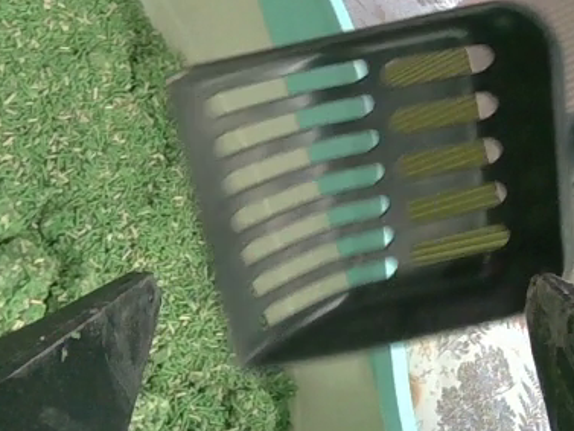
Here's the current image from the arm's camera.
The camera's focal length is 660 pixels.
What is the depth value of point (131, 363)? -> About 13.7 cm.
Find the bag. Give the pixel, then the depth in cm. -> Not in this picture.
